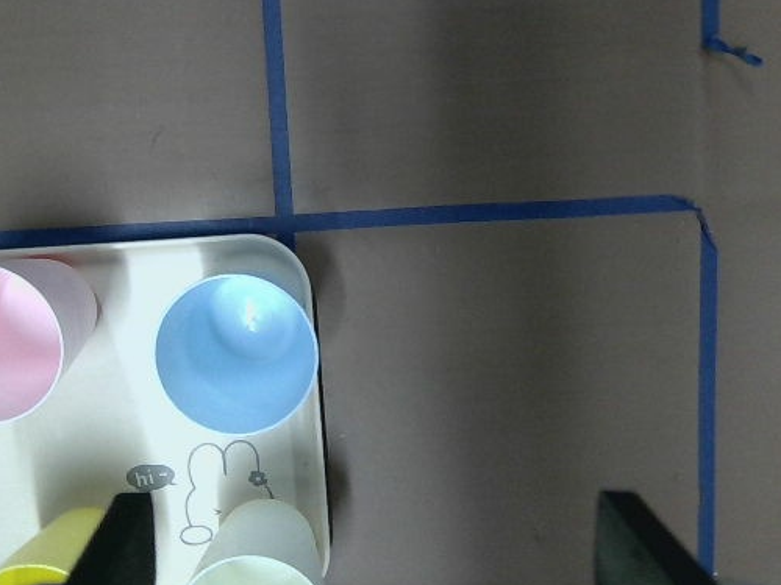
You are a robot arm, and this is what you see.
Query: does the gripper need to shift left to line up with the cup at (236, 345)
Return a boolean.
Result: True
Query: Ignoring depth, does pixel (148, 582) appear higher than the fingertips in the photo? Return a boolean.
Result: False.
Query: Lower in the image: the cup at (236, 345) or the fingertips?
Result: The fingertips.
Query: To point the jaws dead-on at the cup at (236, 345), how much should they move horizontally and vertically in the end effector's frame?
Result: Left by 2.6 inches, down by 1.1 inches.
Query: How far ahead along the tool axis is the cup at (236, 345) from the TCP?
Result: 10.0 inches.
